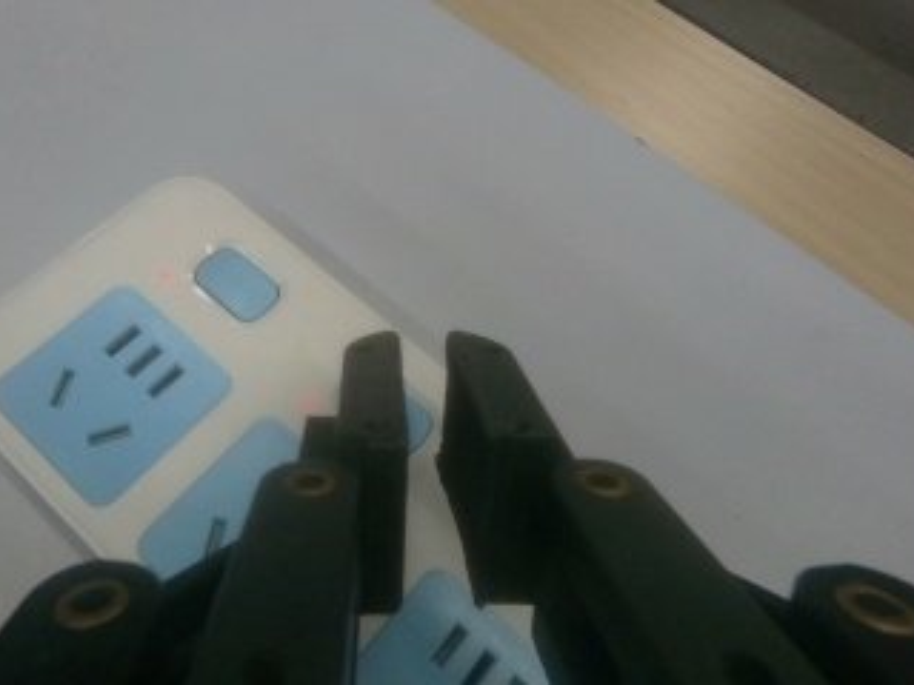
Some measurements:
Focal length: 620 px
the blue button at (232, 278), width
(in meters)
0.011 meters
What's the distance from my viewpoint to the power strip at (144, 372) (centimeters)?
12.3 centimeters
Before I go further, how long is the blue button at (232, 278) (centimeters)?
1.7 centimeters
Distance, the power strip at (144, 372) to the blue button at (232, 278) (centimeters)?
2.7 centimeters
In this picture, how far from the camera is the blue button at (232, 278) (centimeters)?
13.3 centimeters
